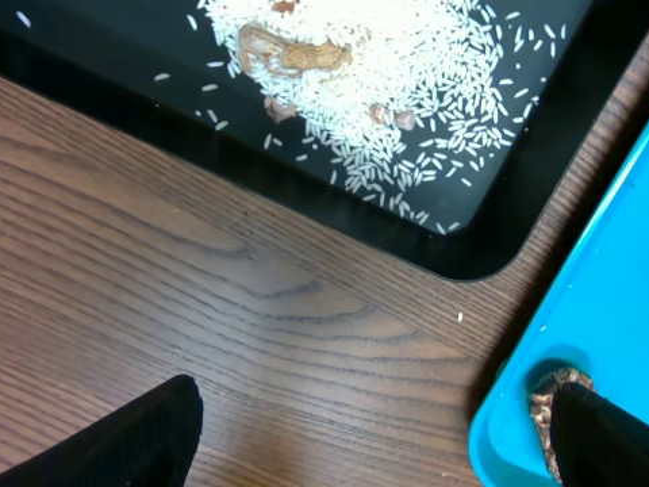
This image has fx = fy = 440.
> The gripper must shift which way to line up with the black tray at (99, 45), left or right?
Left.
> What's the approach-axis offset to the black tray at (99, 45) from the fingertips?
Approximately 5.3 in.
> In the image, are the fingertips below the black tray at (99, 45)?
Yes.
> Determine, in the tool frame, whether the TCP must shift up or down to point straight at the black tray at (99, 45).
Up.
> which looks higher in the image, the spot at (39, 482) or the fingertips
The fingertips.
